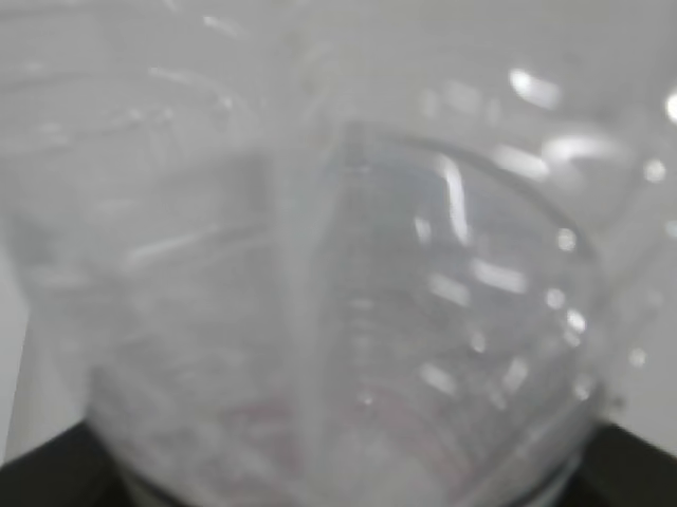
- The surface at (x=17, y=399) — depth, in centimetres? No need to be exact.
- around 37 centimetres
